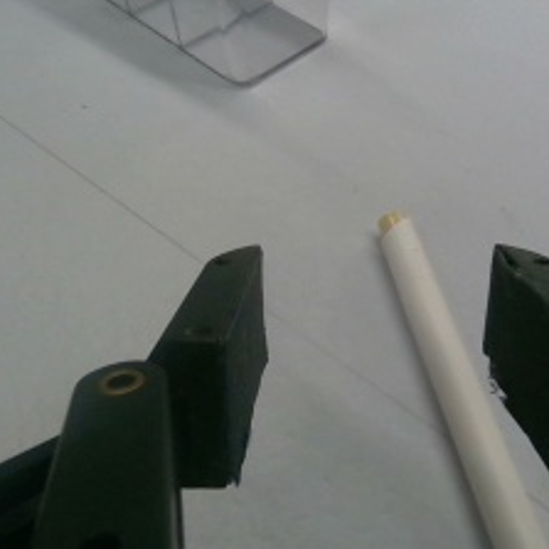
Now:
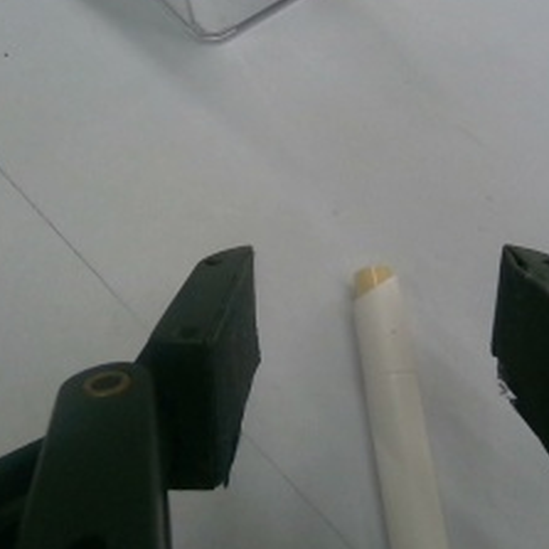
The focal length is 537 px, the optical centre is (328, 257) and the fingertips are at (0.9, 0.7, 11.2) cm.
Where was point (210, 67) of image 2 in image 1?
[244, 104]
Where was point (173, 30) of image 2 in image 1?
[212, 82]
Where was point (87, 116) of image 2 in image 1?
[154, 143]
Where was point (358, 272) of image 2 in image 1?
[379, 219]
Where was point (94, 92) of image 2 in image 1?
[157, 126]
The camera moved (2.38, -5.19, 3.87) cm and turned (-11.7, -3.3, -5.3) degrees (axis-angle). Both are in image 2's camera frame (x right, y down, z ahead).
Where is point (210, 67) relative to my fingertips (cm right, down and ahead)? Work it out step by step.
Same point in image 1: (244, 104)
Lens distortion: small
Without the rotation = (244, 104) rotated by (11.7, 3.3, 5.3) degrees = (291, -29)
Parallax in y = -29 − 67 = -96 px
Pixels from centre = -29 − 257 = -286 px
Depth = (focal length × move down − pixels from centre × move ahead) ÷ parallax = (537 × (-5.19) − (-286) × 3.87) ÷ (-96) = (-2787.03 − (-1106.82)) ÷ (-96) = -1680.21 ÷ (-96) = 17.5 cm
Right of the camera = (x − centre x) × depth ÷ focal length = (210 − 328) × 17.5 ÷ 537 = -3.8 cm
Down from the camera = (y − centre y) × depth ÷ focal length = (67 − 257) × 17.5 ÷ 537 = -6.2 cm
Offset = (right, down, depth) − fingertips = (-3.8, -6.2, 17.5) − (0.9, 0.7, 11.2) = (-4.7, -6.9, 6.3) cm
Between the fingers? no
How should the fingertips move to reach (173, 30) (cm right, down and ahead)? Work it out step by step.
Same point in image 1: (212, 82)
Lens distortion: small
Without the rotation = (212, 82) rotated by (11.7, 3.3, 5.3) degrees = (258, -57)
Parallax in y = -57 − 30 = -87 px
Pixels from centre = -57 − 257 = -314 px
Depth = (focal length × move down − pixels from centre × move ahead) ÷ parallax = (537 × (-5.19) − (-314) × 3.87) ÷ (-87) = (-2787.03 − (-1215.18)) ÷ (-87) = -1571.85 ÷ (-87) = 18.1 cm
Right of the camera = (x − centre x) × depth ÷ focal length = (173 − 328) × 18.1 ÷ 537 = -5.2 cm
Down from the camera = (y − centre y) × depth ÷ focal length = (30 − 257) × 18.1 ÷ 537 = -7.7 cm
Offset = (right, down, depth) − fingertips = (-5.2, -7.7, 18.1) − (0.9, 0.7, 11.2) = (-6.1, -8.4, 6.9) cm
Between the fingers? no
